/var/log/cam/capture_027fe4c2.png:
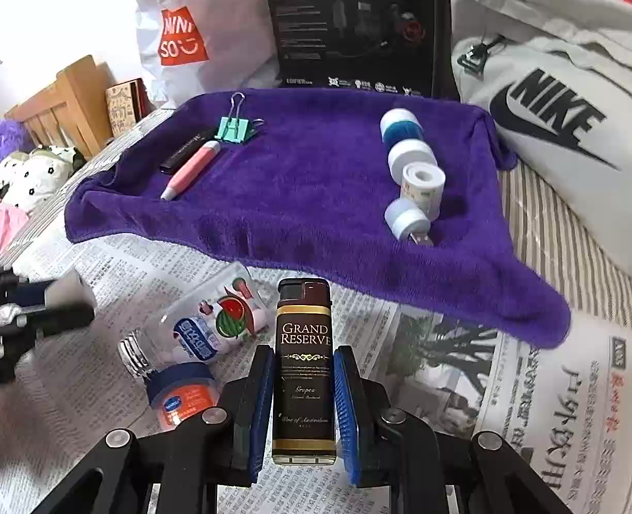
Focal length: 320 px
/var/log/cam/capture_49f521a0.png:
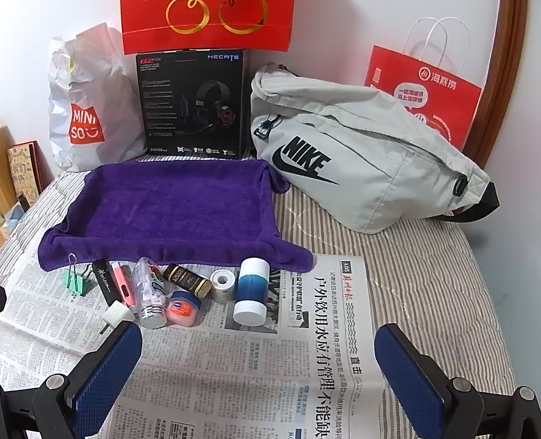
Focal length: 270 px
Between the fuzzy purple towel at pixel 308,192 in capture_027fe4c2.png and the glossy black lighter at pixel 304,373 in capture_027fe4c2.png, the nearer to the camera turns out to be the glossy black lighter.
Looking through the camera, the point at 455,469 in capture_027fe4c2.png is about 6.0 centimeters away.
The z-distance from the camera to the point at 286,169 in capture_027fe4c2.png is 26.2 centimeters.
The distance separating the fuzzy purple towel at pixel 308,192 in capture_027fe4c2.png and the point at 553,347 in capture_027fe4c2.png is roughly 19.7 centimeters.
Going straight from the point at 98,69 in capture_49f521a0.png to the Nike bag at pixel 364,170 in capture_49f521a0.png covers 47.9 centimeters.
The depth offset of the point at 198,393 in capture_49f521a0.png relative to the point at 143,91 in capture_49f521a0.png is -24.0 centimeters.
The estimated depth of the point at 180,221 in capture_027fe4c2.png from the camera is 19.5 centimeters.
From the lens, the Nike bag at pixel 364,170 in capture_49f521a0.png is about 36.4 centimeters away.
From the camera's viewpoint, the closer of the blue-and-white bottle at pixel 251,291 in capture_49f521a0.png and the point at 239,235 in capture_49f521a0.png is the blue-and-white bottle at pixel 251,291 in capture_49f521a0.png.
